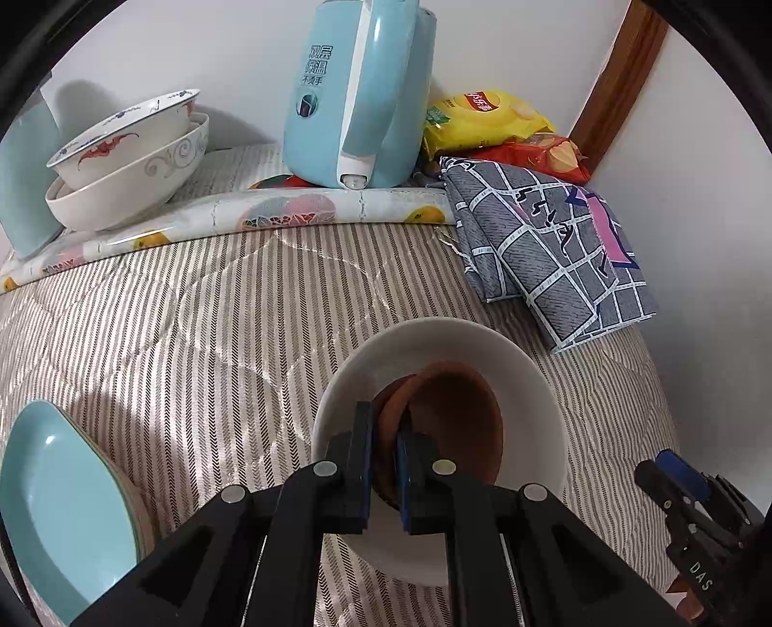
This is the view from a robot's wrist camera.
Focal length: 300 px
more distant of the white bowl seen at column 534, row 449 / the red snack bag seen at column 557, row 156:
the red snack bag
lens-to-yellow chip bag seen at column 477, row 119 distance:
26.3 centimeters
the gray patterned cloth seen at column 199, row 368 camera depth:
16.1 centimeters
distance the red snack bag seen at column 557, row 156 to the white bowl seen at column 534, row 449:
31.3 centimeters
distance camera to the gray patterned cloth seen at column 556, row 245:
23.7 centimeters
